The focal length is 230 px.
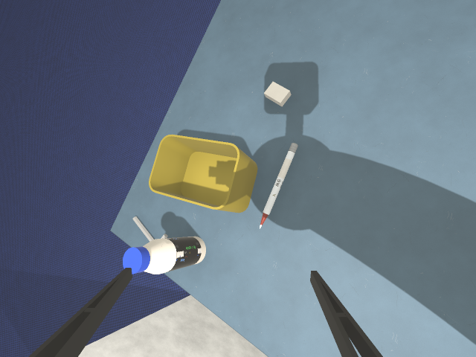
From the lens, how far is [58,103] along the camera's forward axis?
1702 mm

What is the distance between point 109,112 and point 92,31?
2.474 feet

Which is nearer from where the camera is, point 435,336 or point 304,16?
point 435,336

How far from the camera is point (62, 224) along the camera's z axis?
1432mm

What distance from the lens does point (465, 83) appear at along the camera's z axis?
0.297 metres

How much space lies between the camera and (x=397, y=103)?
322 millimetres

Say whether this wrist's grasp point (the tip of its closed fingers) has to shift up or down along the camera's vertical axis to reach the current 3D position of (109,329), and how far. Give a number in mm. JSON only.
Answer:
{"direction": "down", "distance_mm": 707}

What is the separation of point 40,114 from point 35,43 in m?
0.783

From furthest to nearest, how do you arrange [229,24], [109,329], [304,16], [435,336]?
1. [109,329]
2. [229,24]
3. [304,16]
4. [435,336]

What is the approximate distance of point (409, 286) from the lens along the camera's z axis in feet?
0.916

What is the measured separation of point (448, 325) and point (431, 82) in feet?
0.991

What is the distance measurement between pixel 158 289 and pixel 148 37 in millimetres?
1485

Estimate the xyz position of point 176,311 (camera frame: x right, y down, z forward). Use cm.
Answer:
(-22.4, 48.5, 84.3)

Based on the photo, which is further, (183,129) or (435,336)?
(183,129)

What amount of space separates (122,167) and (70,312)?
843 mm

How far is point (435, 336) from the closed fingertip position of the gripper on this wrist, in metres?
0.304

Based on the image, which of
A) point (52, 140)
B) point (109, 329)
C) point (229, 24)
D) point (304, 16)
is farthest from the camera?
point (52, 140)

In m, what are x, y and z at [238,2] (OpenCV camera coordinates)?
(0.001, -0.354, 0.464)

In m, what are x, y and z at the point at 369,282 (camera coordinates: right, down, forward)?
(0.168, 0.133, 0.295)

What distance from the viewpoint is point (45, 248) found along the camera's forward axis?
144.4 cm

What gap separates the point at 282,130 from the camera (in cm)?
37.7

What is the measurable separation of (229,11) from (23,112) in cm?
222.1

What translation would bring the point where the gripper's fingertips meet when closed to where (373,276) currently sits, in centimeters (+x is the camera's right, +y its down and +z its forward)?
(18.1, 7.6, 17.7)

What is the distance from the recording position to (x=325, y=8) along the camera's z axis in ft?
1.281

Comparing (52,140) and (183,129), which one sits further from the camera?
(52,140)

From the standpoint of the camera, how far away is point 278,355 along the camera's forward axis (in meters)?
0.317

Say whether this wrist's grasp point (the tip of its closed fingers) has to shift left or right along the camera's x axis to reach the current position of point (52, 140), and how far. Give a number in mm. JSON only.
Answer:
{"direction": "left", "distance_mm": 1310}
